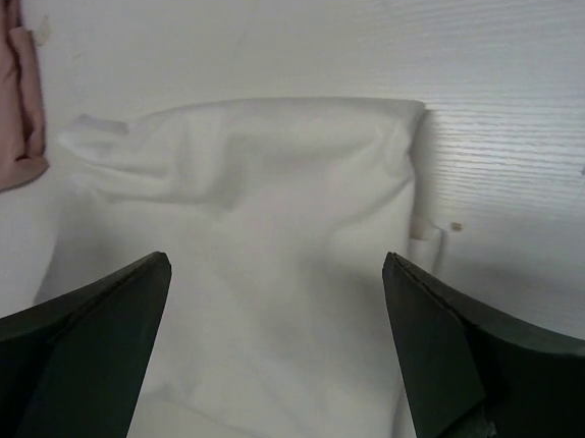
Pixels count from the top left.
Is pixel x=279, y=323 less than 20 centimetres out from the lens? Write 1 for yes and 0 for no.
0
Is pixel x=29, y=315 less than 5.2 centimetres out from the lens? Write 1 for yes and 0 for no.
0
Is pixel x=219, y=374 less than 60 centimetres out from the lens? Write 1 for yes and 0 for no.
1
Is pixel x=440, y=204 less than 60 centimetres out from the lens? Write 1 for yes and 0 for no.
1
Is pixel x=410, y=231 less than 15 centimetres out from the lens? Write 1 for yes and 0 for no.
0
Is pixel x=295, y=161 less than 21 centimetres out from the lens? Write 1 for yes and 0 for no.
0
